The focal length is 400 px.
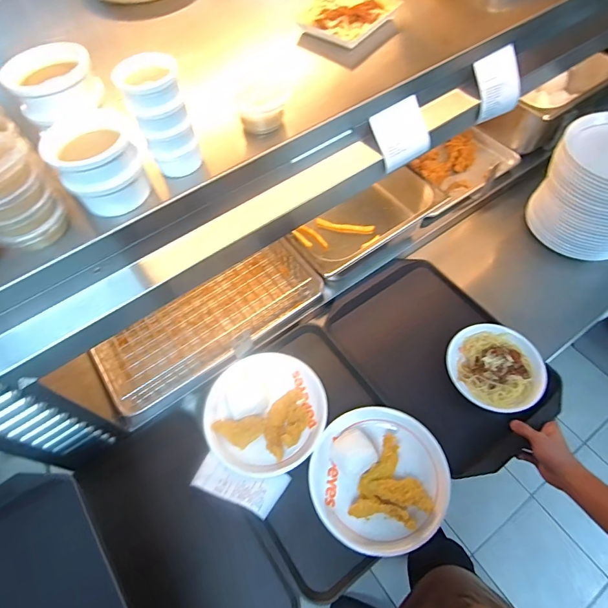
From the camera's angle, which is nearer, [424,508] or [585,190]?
[424,508]

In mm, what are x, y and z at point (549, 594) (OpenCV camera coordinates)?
(757, 895, 1224)

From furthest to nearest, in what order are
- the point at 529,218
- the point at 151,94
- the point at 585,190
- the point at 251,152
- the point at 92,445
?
the point at 529,218 > the point at 585,190 > the point at 92,445 > the point at 251,152 > the point at 151,94

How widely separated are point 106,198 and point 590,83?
1168mm

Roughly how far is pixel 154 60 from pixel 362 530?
0.674 metres

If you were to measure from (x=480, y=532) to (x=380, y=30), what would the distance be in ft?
4.703

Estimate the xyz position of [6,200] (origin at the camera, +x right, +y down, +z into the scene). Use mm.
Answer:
(-261, -91, 348)

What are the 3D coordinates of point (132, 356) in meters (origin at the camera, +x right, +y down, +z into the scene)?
(-0.331, 0.101, 0.767)

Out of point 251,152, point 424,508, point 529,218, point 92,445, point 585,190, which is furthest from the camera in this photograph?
point 529,218

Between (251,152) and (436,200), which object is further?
(436,200)

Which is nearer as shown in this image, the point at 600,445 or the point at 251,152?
the point at 251,152

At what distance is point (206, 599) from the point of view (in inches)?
23.87

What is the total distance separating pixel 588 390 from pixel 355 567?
1.350 metres

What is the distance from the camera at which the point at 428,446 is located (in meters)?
0.664

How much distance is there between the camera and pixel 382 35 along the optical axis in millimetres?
562

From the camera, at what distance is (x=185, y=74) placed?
0.593 meters

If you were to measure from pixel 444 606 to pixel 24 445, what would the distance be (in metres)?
0.643

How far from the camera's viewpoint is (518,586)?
1.229 m

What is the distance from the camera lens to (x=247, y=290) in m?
0.838

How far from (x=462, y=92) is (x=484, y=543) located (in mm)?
1339

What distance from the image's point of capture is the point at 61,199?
0.408 meters

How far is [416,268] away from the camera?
34.23 inches

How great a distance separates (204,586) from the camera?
0.616m
